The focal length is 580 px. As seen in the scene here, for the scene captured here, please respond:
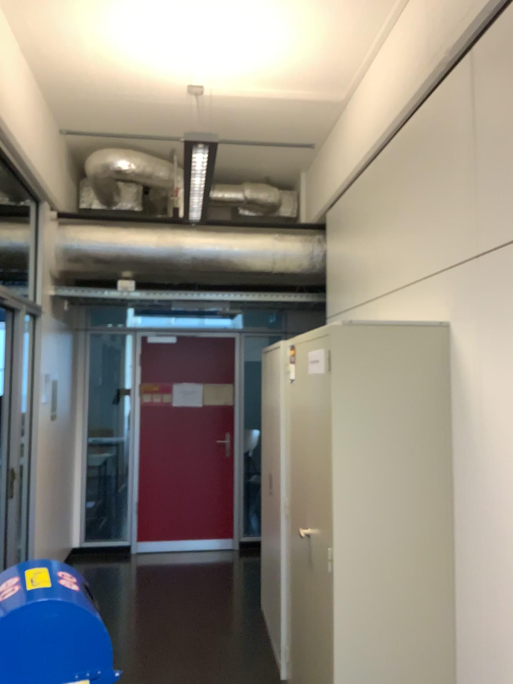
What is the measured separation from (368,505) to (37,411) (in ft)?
7.41

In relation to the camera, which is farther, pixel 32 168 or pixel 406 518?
pixel 32 168

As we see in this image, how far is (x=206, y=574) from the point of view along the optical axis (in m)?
4.88

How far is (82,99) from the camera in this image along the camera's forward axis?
3875mm

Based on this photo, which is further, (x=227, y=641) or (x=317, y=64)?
(x=227, y=641)

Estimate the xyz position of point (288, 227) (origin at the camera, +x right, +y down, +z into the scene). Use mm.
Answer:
(269, -873, 4680)

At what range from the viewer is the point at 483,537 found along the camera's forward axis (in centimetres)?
207

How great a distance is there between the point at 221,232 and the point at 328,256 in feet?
2.84

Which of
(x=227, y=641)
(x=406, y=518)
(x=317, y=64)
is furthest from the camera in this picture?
(x=227, y=641)

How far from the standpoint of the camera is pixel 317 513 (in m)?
2.59

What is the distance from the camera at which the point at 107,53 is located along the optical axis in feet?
10.9

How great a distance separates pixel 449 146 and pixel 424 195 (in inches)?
11.2

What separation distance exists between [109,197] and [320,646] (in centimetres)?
341

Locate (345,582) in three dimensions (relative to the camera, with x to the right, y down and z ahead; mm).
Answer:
(351, 975, 2266)

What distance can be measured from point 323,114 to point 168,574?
3866 mm

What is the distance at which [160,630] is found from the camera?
148 inches

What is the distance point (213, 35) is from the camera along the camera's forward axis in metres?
3.13

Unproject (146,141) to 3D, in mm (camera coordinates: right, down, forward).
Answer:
(-849, -1510, 4508)

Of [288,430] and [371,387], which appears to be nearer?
[371,387]

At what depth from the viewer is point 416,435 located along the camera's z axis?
92.2 inches

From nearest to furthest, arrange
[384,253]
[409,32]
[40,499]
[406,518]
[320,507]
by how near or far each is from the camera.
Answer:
[406,518] → [320,507] → [409,32] → [384,253] → [40,499]

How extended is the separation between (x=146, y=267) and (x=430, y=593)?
315cm

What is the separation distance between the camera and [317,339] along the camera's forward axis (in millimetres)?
2729
